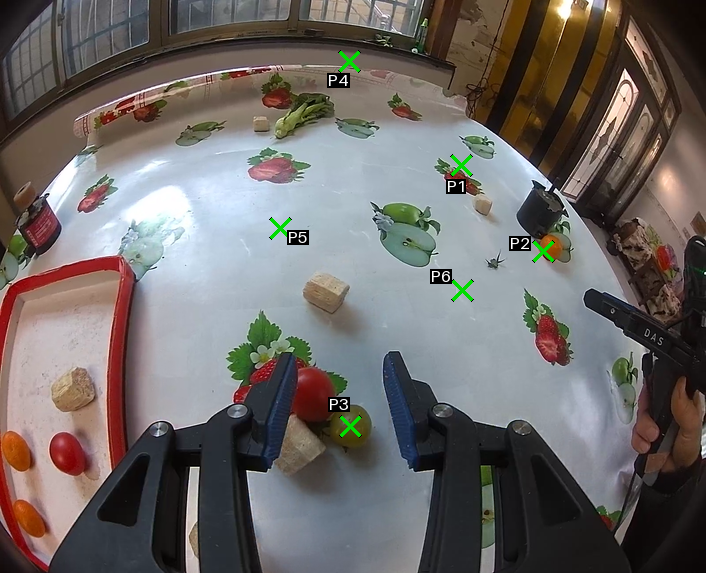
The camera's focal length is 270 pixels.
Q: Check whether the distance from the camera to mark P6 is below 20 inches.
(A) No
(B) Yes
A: (B)
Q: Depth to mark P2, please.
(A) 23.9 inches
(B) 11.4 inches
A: (B)
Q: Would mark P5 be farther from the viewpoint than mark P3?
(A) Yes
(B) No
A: (A)
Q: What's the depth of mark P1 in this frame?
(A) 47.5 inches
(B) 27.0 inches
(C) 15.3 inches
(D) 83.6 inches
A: (C)
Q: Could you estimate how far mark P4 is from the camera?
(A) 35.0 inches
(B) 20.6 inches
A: (A)
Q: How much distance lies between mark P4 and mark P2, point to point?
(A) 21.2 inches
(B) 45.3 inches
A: (B)
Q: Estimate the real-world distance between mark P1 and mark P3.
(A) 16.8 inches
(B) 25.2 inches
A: (A)
